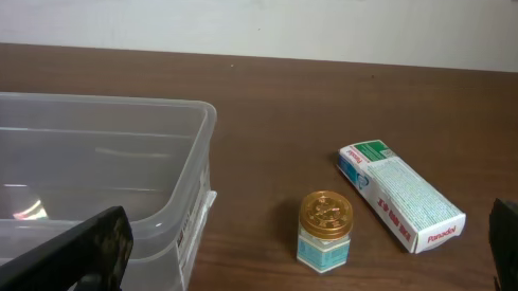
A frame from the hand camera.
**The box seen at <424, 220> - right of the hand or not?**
Yep

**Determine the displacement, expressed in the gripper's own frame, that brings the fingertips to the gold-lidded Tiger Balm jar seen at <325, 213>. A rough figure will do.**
Right by 2 cm; down by 11 cm; forward by 12 cm

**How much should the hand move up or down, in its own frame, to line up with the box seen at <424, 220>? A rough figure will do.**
Down by 13 cm

